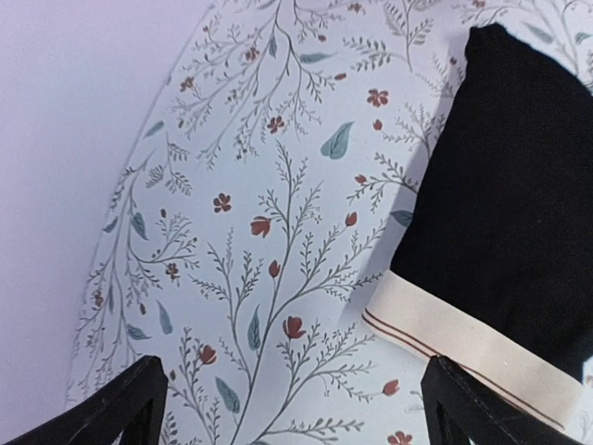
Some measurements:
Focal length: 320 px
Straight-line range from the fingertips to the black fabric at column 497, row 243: 13.4 centimetres.
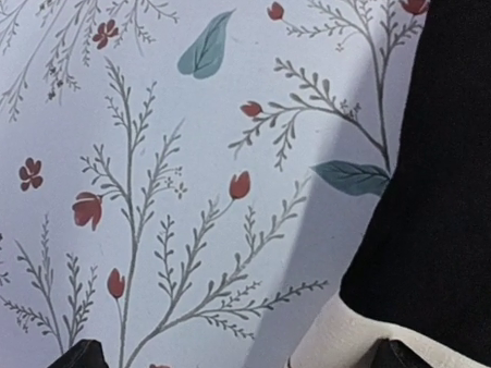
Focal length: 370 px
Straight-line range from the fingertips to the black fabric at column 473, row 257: 7.4 centimetres.
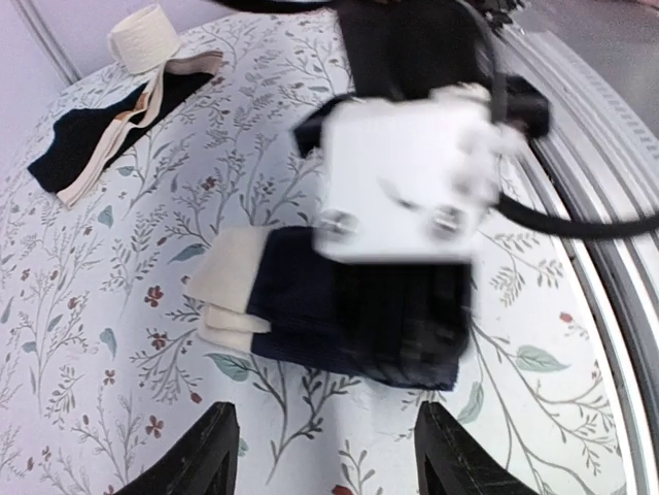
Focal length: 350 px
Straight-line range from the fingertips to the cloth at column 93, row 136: 43.2 centimetres.
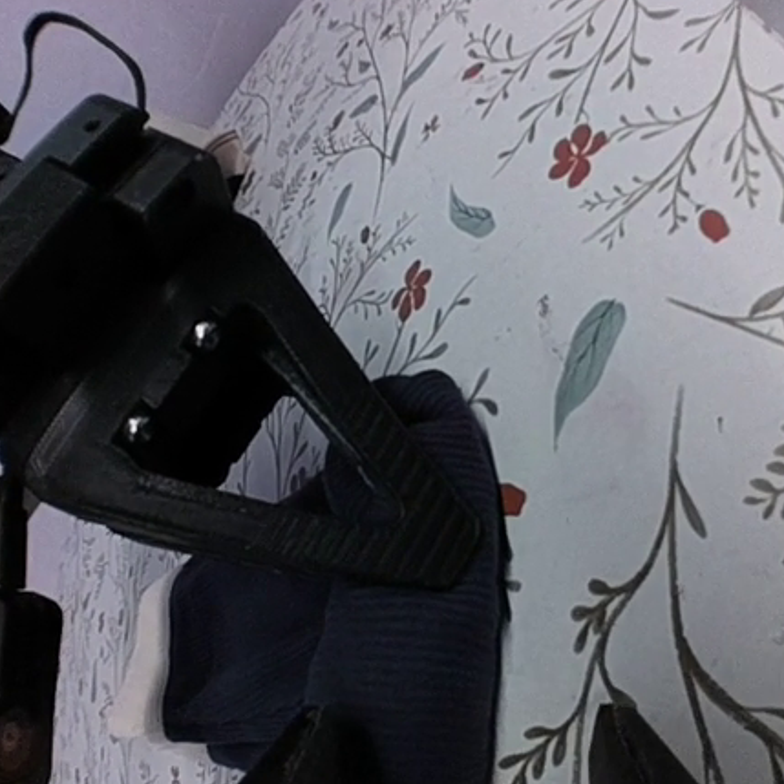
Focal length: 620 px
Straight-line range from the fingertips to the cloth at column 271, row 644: 9.4 centimetres.
